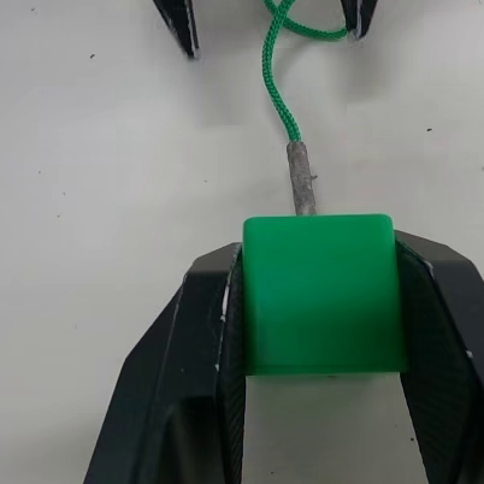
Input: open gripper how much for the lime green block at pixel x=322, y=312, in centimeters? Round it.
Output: 3 cm
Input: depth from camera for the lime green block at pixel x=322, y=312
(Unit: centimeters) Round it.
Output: 8 cm
